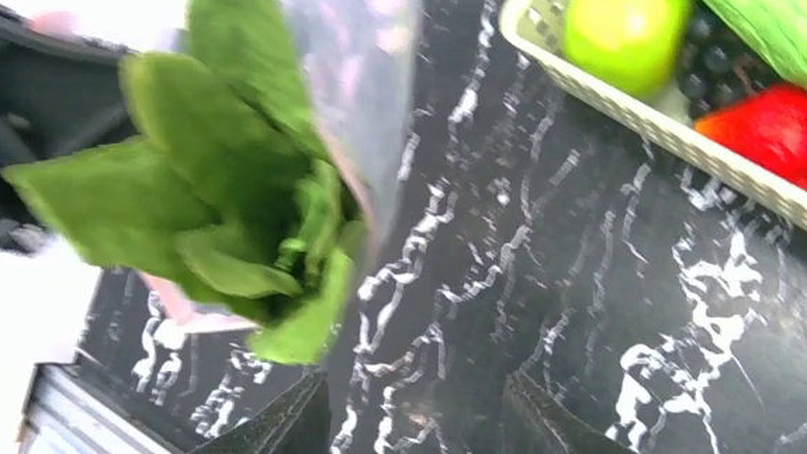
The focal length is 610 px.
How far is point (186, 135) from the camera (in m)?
0.19
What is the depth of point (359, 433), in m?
0.48
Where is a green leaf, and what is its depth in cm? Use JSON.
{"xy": [220, 250], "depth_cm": 20.9}
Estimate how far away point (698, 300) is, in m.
0.37
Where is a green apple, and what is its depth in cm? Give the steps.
Pixel: (629, 9)
Edge pixels: (568, 5), (681, 40)
Apparent size = sqrt((681 - 568)^2 + (40 - 5)^2) = 118 px
Actual size: about 6.7 cm
Distance from the camera = focal length * actual size / apparent size = 610 * 6.7 / 118 = 34.6 cm
